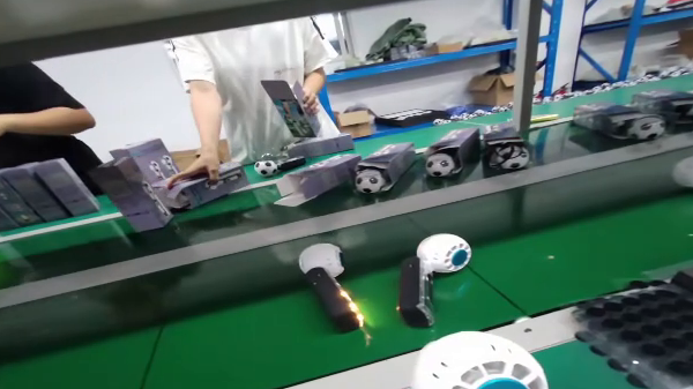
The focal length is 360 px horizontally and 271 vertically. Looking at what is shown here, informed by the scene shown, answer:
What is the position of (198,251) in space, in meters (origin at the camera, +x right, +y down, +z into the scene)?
(-0.383, 0.199, 0.919)

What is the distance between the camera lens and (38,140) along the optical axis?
4.188 ft

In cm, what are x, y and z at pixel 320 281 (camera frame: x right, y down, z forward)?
(-3.2, 13.9, 41.9)

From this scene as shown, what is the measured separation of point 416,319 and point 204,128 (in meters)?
0.91

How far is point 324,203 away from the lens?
0.91 metres

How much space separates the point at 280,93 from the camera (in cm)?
103.1

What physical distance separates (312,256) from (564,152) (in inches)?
170.50

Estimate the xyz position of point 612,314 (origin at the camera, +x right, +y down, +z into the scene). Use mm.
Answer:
(247, 148, 318)

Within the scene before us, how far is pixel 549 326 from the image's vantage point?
12.96 inches

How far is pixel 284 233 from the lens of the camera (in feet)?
3.55

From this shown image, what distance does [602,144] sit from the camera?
1.03 m

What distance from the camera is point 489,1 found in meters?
3.18

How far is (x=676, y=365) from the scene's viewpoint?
255 millimetres

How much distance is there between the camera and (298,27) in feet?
3.92
